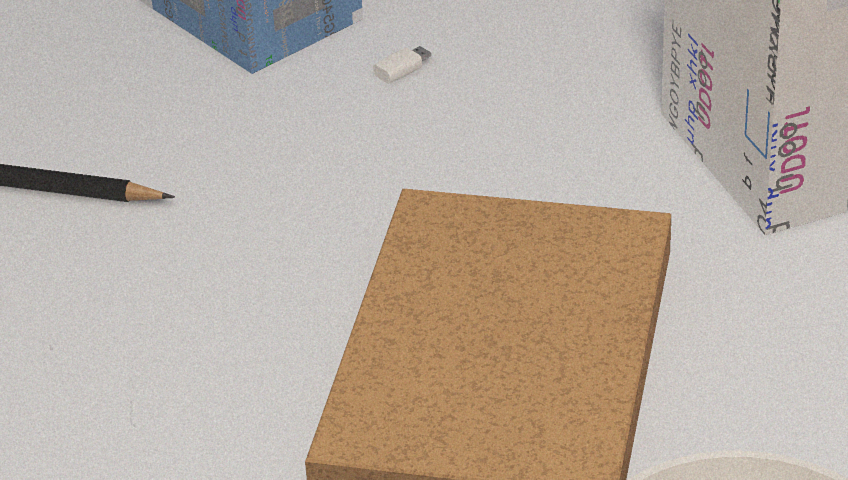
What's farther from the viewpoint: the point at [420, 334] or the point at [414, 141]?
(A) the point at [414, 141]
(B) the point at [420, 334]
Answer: A
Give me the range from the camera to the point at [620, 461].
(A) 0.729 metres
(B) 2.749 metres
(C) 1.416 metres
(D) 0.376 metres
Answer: A
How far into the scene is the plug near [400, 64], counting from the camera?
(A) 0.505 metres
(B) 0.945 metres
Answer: B
